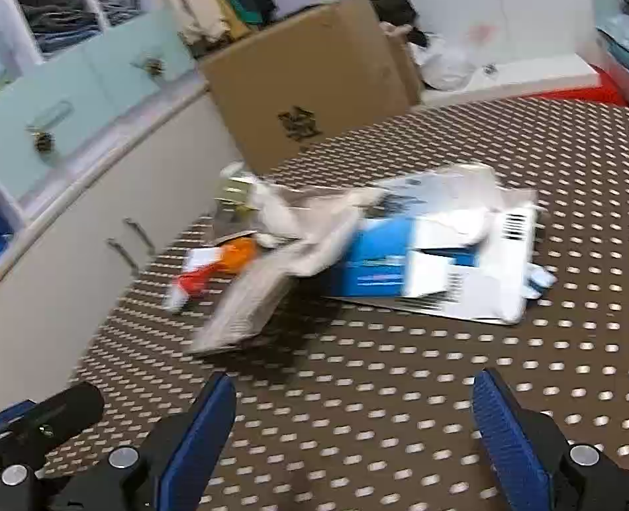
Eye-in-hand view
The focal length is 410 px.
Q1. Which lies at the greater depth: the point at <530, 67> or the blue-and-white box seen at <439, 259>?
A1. the point at <530, 67>

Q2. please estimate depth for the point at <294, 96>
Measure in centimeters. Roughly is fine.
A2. 103 cm

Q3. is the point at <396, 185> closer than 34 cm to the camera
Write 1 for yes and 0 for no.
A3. 1

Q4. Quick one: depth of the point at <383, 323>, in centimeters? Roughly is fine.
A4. 21 cm

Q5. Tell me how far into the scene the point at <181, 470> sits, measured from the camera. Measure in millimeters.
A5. 75 mm

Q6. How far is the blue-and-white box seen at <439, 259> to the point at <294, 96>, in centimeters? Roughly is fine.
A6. 95 cm

